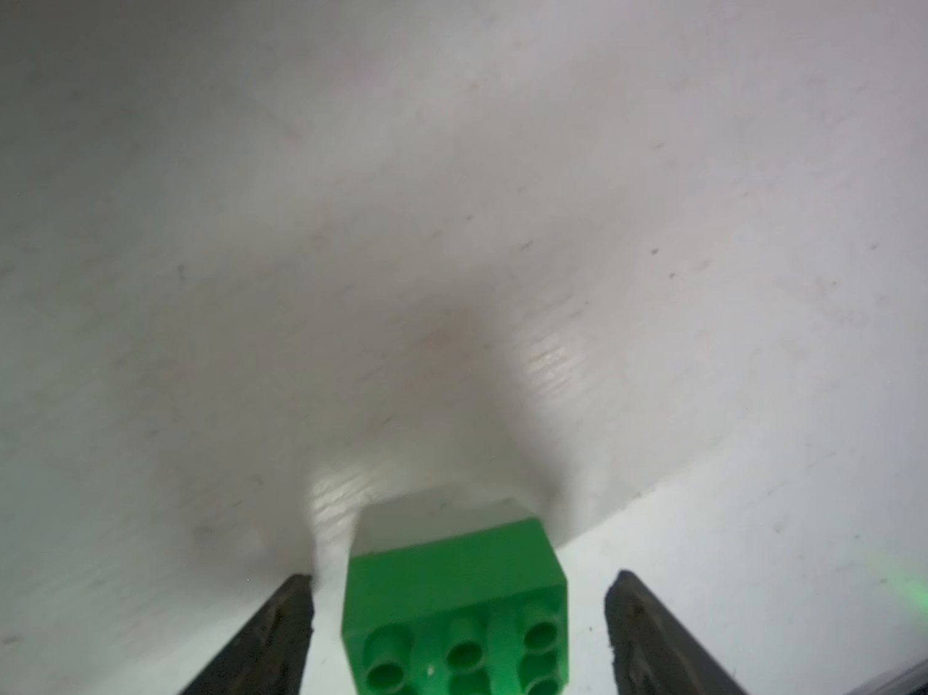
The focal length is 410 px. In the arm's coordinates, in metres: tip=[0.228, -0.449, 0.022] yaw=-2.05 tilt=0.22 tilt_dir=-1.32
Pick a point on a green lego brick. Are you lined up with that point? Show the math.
Green lego brick: pixel (456, 612)
Spot straight below the gripper: (465, 593)
Gap right in the picture ~ -0.004 m
Gap up in the picture ~ 0.007 m, ignoring height (the point only appears below the landing spot because of the viewpoint)
Picture right, in the arm's axes = (cos(yaw), sin(yaw)) = (cos(-2.05), sin(-2.05)) = (-0.461, -0.887)
Picture up, in the arm's axes = (-sin(yaw), cos(yaw)) = (0.887, -0.461)
Move = gap right * picture right + gap up * picture up = -0.004 * (-0.461, -0.887) + 0.007 * (0.887, -0.461) = (0.008, 0.000) m
New position = tip + move = (0.228, -0.449) + (0.008, 0.000) = (0.236, -0.449) m
Distance to move = sqrt(0.008**2 + 0.000**2) = 0.008 m
Lined up (within 0.02 m)? 0.008 < 0.02, so yes
